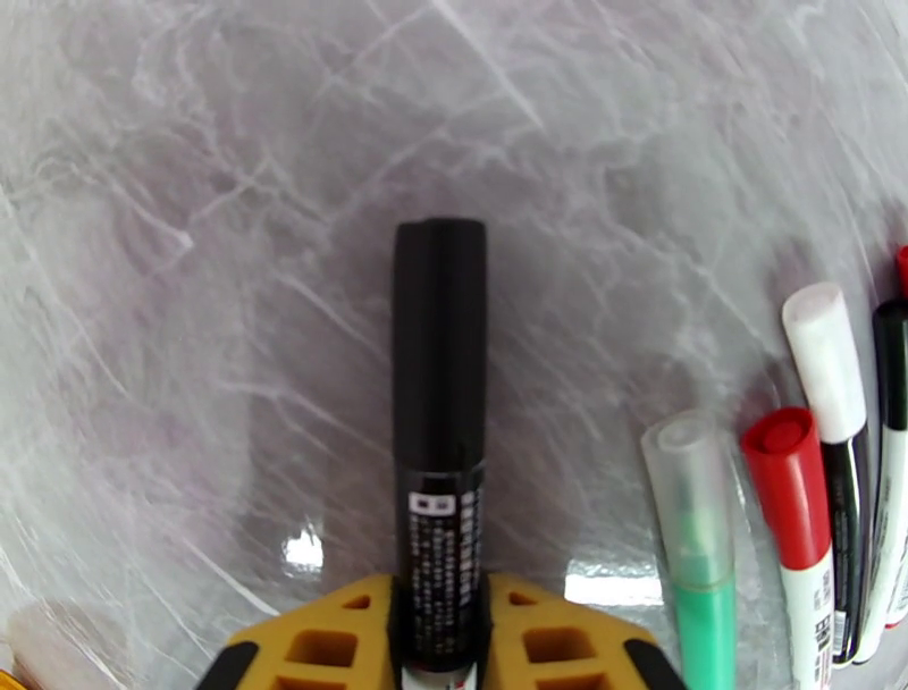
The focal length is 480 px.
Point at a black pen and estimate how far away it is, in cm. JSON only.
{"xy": [439, 252], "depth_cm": 6.5}
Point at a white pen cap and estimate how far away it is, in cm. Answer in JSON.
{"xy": [686, 459], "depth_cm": 7.5}
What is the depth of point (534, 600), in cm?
7.6
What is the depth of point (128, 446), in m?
0.088
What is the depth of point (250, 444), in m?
0.087
